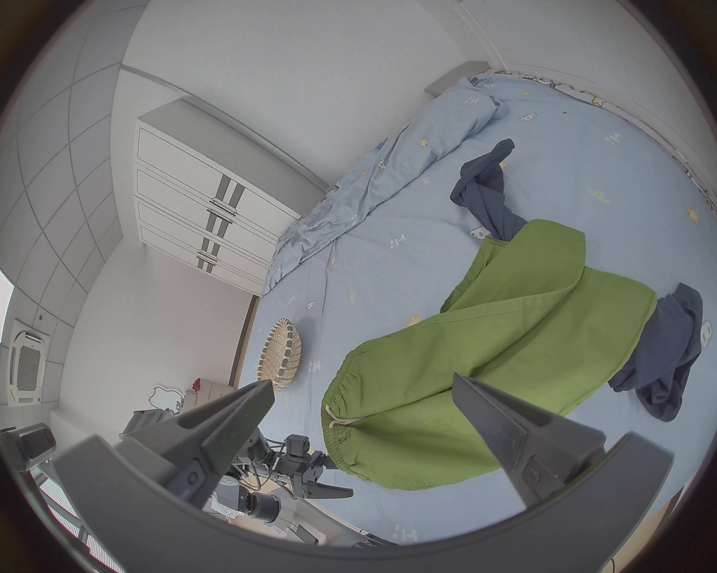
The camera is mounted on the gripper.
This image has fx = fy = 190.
- pixel [458, 436] z distance from camera: 0.7 ft.
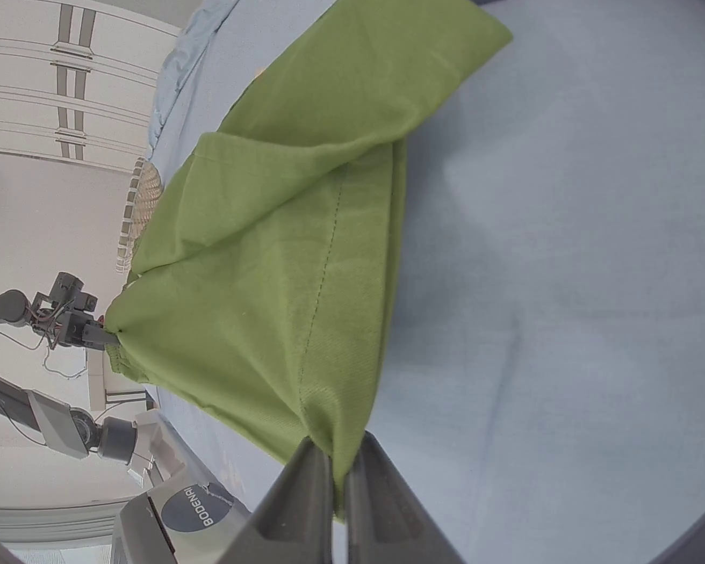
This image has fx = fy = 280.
- pixel [533, 153] z distance from camera: 0.3 ft.
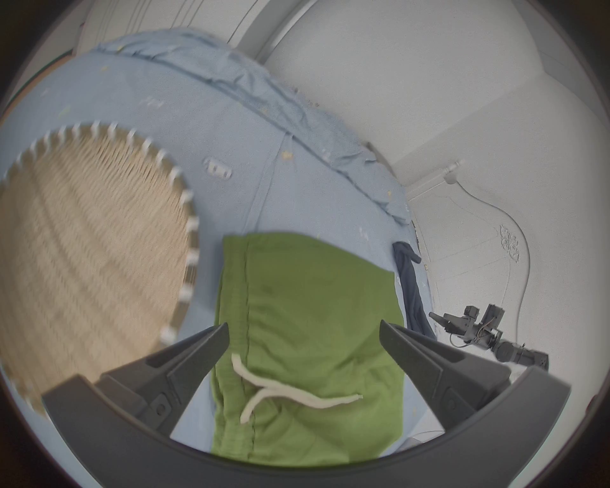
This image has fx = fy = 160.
- pixel [387, 238] z distance from camera: 1.9 ft.
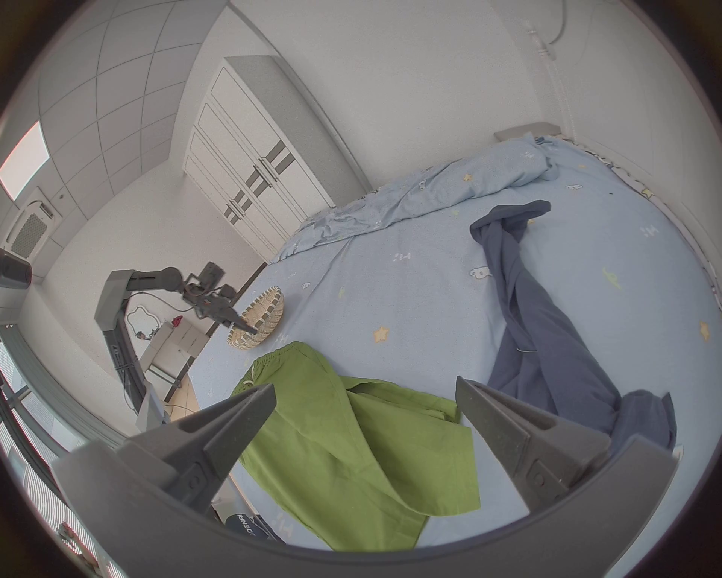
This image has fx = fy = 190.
- pixel [390, 125] z distance from camera: 4.0 ft.
